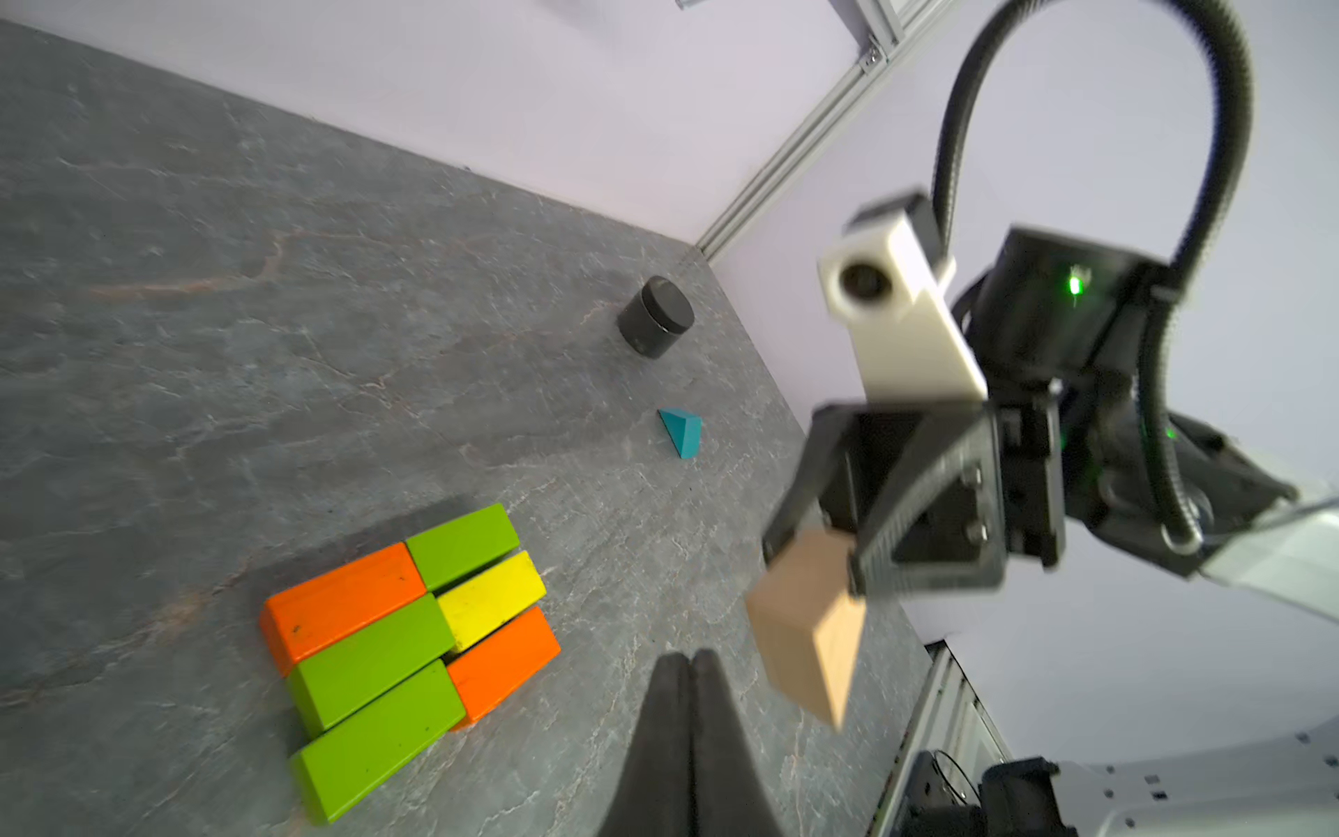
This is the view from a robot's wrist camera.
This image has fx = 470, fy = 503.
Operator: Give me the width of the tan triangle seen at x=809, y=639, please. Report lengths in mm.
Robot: 34 millimeters
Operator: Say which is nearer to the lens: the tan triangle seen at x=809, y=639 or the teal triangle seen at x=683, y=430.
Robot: the tan triangle
